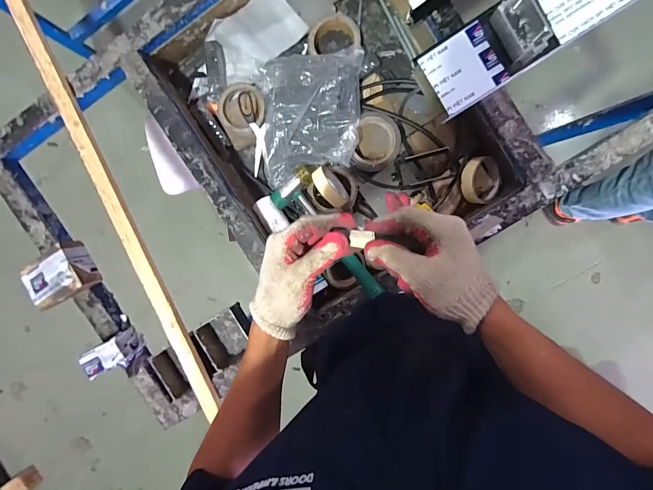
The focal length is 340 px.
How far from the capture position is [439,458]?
22.0 centimetres

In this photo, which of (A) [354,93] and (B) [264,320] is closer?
(B) [264,320]

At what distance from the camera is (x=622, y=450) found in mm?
295

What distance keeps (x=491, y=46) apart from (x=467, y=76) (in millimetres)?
54

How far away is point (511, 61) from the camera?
0.508 metres

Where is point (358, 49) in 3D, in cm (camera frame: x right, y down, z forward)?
(5.9, -36.0, 62.5)

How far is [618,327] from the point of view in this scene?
4.445ft

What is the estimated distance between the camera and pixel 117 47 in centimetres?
61.4

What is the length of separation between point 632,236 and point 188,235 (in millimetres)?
1719

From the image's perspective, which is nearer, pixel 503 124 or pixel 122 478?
pixel 503 124

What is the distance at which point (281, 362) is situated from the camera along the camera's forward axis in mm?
414

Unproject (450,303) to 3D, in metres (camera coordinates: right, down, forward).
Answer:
(0.117, 0.055, 0.321)

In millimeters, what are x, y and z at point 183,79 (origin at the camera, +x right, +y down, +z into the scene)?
(-299, -347, 711)

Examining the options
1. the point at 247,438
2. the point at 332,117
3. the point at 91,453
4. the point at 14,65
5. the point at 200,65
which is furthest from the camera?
the point at 91,453

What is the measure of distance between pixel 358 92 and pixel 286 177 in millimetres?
209

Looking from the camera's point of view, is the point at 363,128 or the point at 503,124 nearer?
the point at 503,124

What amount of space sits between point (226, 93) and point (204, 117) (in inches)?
2.57

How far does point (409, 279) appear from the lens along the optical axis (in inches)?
12.92

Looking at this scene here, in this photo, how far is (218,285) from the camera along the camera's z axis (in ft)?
4.819

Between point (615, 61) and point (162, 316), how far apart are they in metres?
1.683

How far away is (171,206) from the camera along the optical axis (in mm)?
1338

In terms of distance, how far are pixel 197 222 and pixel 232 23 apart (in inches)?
35.39

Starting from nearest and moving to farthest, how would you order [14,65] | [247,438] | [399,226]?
[399,226] → [247,438] → [14,65]
